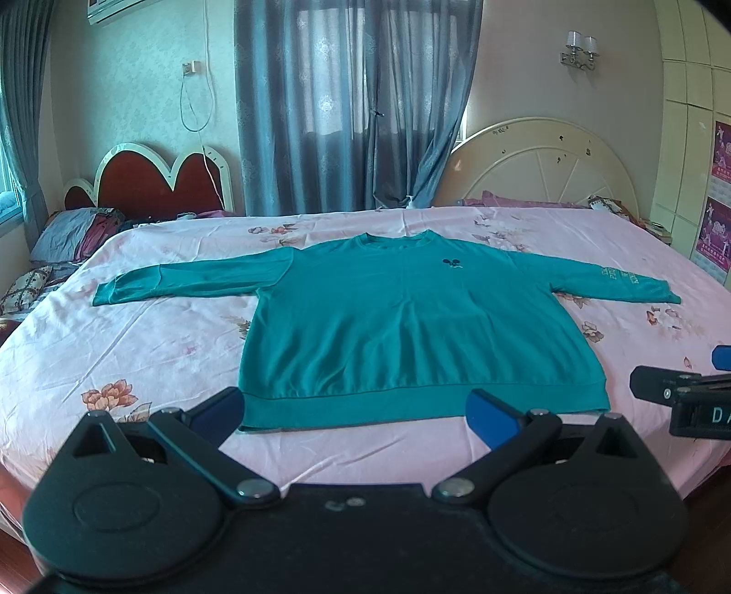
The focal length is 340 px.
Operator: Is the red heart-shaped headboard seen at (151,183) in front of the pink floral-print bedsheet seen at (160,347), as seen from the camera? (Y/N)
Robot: N.
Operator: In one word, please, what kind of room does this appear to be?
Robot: Bedroom
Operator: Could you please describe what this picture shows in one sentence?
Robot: A teal long-sleeved top is spread out flat on a bed with a pale pink floral sheet, with a black gripper in the foreground and curtains and headboards behind.
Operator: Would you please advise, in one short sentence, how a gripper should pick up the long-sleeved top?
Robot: Please pinch the fabric gently at an edge and lift it slowly so it doesn't snag or stretch.
